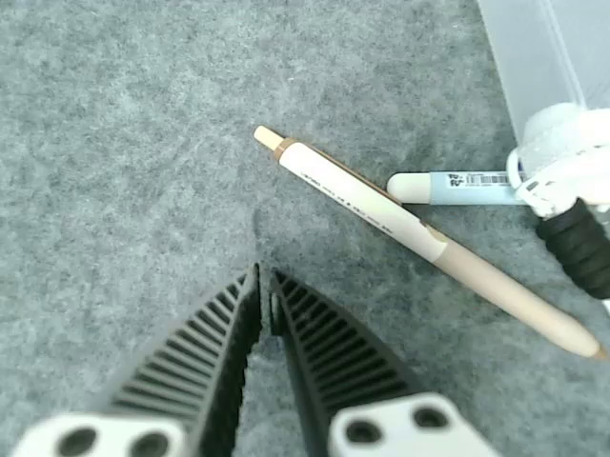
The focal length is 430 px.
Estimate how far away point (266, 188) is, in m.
0.17
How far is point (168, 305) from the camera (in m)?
0.16
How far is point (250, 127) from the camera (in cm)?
18.7
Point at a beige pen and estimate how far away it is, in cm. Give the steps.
Location: (310, 164)
Opposite edges: (422, 256), (438, 232)
Size in pixels = sqrt((438 - 422)^2 + (256 - 232)^2) = 29 px
Physical size: about 1.1 cm
Depth = focal length * physical size / size in pixels = 430 * 1.1 / 29 = 16.3 cm
